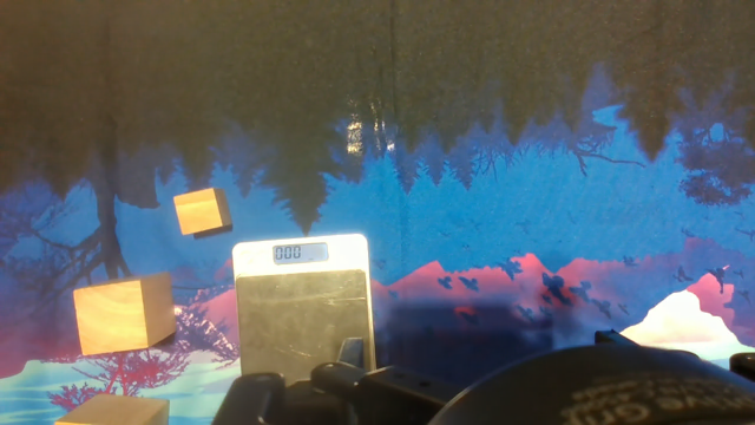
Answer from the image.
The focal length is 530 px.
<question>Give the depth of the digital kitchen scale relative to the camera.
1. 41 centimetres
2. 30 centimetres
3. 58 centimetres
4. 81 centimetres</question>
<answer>1. 41 centimetres</answer>
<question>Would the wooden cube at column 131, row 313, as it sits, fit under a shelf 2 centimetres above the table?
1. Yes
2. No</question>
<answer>2. No</answer>
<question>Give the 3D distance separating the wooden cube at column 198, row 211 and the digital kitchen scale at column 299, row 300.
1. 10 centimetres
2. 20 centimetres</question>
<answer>1. 10 centimetres</answer>
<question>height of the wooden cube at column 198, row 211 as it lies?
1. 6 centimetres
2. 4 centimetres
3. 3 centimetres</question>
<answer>3. 3 centimetres</answer>
